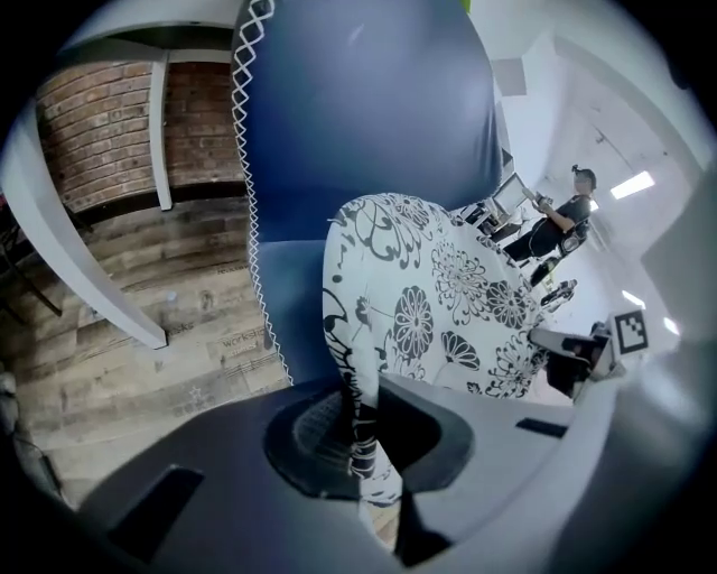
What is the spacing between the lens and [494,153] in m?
0.223

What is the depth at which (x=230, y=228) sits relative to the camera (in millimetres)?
655

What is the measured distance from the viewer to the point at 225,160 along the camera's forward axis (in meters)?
0.597

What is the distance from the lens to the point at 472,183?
0.262m

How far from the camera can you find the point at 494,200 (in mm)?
1602

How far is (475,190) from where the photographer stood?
28.2cm

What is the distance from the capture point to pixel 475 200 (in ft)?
1.016

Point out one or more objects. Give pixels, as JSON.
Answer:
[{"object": "blue seat", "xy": [280, 302]}, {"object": "cloth", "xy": [356, 392]}]
